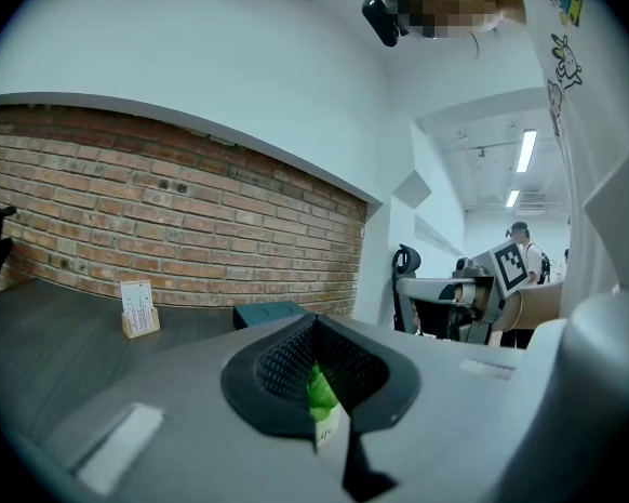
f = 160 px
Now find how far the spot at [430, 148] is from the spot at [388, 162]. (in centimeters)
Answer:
roughly 158.6 centimeters
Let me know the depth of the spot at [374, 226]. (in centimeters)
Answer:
roughly 103.4 centimeters
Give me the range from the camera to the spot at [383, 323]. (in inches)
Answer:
roughly 38.5 inches
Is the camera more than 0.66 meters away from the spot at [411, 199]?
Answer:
yes
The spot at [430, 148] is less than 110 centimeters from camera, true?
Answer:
no
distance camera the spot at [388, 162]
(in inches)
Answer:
roughly 37.6 inches
